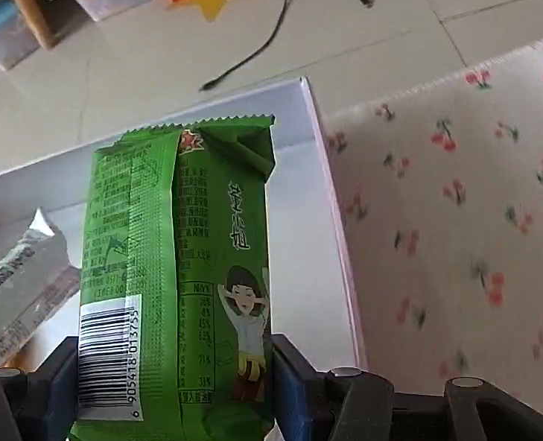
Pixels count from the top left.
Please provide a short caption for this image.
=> Packaged item at the gripper
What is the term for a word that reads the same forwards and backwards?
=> Such a word is called a palindrome.
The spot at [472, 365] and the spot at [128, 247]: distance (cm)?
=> 15.2
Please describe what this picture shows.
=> A gripper is positioned around a shiny green packet bearing a barcode and a cartoon figure, above a white container beside a pale surface with a red and green pattern.
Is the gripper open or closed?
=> Partly open, around an item
